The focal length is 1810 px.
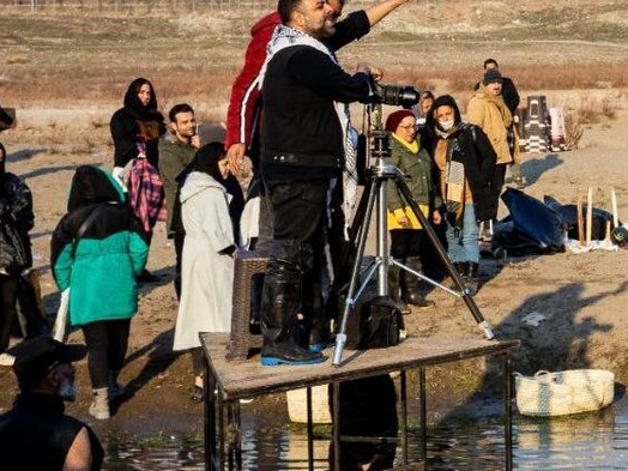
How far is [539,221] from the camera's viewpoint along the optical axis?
706 inches

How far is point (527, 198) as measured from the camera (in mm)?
18162

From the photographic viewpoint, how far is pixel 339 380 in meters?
7.95

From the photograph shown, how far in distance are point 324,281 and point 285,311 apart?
729 mm

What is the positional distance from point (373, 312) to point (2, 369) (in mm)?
6418

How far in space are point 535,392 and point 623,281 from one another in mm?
3689

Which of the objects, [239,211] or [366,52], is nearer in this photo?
[239,211]

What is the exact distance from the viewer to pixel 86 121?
120 feet

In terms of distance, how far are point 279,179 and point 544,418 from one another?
5310 mm

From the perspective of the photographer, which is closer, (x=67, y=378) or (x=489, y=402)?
(x=67, y=378)

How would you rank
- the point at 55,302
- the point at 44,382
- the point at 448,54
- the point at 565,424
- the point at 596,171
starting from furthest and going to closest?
the point at 448,54 > the point at 596,171 > the point at 55,302 > the point at 565,424 > the point at 44,382

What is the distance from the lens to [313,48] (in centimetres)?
832

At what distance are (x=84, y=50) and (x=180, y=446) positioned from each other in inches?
2169

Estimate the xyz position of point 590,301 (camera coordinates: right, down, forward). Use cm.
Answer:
(241, 58, 1568)

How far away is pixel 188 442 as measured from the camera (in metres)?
12.7

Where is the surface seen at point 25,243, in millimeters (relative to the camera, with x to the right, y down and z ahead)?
(-2194, 63, 14062)

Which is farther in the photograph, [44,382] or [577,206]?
[577,206]

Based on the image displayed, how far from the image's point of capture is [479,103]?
18.1 m

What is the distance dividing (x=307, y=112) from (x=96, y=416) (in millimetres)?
5798

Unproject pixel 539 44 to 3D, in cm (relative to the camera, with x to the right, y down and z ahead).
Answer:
(834, -705, 6645)

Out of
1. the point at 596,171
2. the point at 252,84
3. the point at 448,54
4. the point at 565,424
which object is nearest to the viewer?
the point at 252,84

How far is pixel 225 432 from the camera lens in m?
8.10

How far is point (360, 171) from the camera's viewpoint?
8735 millimetres
